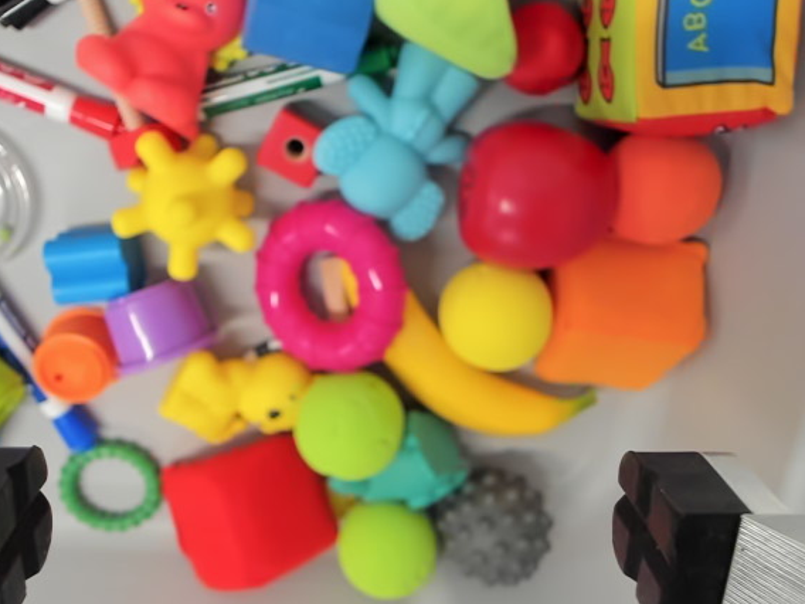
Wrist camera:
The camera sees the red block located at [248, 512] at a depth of 41 centimetres.
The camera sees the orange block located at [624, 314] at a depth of 39 centimetres.
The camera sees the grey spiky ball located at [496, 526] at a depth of 41 centimetres.
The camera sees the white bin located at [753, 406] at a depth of 37 centimetres.
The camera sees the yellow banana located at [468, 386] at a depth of 41 centimetres.
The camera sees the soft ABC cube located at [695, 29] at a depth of 32 centimetres.
